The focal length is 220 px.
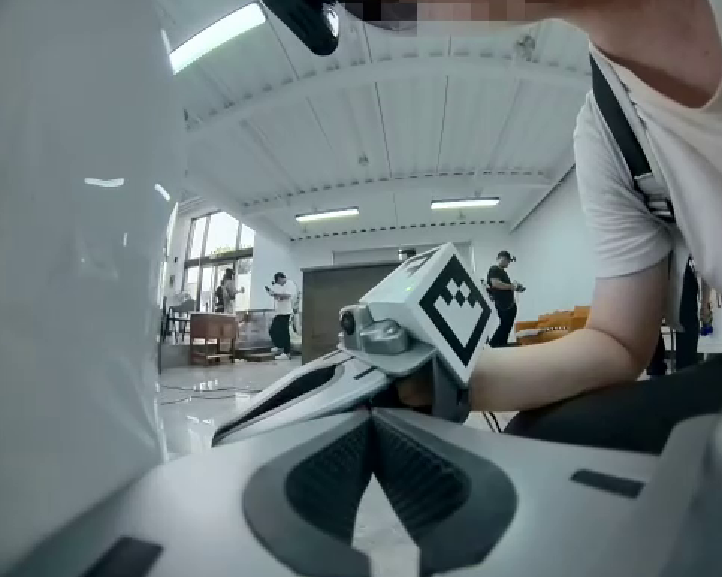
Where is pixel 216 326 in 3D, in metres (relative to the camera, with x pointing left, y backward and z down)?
(2.128, -2.963, 0.543)

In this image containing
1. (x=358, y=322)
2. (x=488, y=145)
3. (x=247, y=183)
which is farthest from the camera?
(x=247, y=183)

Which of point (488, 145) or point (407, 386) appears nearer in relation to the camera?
point (407, 386)

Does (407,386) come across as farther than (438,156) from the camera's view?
No

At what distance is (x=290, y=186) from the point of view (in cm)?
361.0

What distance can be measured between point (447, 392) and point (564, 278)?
445.3 cm

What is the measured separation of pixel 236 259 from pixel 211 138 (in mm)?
3093

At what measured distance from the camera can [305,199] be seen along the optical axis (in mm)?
3821

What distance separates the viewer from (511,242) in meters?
4.455

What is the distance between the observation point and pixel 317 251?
16.390ft

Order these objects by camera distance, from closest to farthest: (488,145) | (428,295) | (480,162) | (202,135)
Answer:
(428,295)
(202,135)
(488,145)
(480,162)

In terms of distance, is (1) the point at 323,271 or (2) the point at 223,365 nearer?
(1) the point at 323,271

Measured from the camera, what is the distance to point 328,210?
3887 mm

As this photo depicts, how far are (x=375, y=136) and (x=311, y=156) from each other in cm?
94.8

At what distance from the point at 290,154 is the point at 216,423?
10.587ft

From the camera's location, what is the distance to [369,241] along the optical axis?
16.221 feet

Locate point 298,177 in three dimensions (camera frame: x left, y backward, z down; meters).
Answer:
(1.017, -3.389, -1.804)

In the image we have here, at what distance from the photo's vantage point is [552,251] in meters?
3.274

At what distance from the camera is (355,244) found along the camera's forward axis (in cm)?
494.8

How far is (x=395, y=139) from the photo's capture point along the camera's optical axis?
8.670 feet

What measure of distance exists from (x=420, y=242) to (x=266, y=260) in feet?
11.565

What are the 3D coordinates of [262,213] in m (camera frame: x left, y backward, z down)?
(1.871, -3.999, -1.440)

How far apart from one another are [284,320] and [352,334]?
3.969 meters
